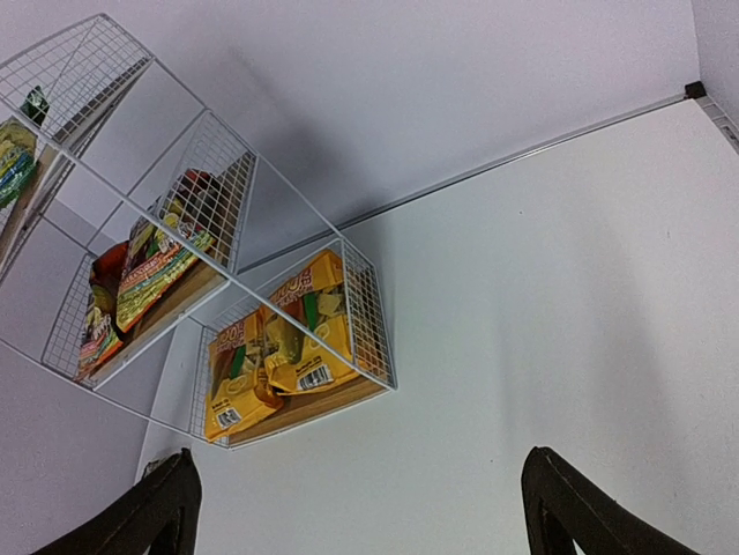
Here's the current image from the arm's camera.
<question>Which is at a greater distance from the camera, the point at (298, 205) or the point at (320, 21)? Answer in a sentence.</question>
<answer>Out of the point at (298, 205) and the point at (320, 21), the one further from the camera is the point at (298, 205).</answer>
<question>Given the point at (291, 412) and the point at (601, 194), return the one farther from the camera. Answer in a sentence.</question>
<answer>Between the point at (291, 412) and the point at (601, 194), the one lying at greater depth is the point at (291, 412).</answer>
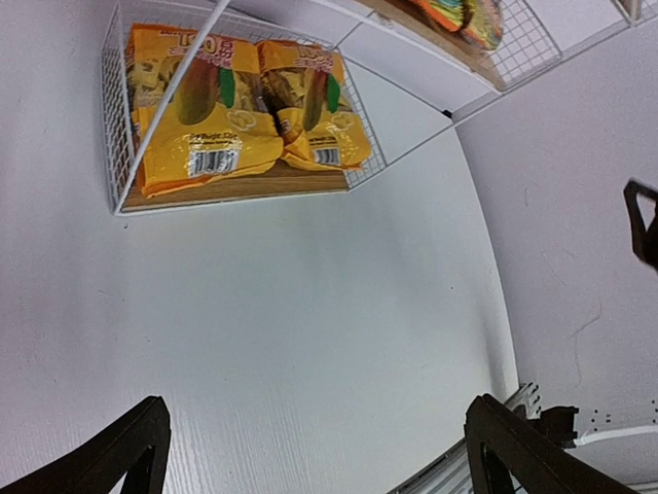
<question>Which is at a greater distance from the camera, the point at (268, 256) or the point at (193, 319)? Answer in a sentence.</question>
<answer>Out of the point at (268, 256) and the point at (193, 319), the one further from the camera is the point at (268, 256).</answer>
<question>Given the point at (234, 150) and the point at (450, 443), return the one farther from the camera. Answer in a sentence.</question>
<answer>Between the point at (234, 150) and the point at (450, 443), the one lying at greater depth is the point at (450, 443).</answer>
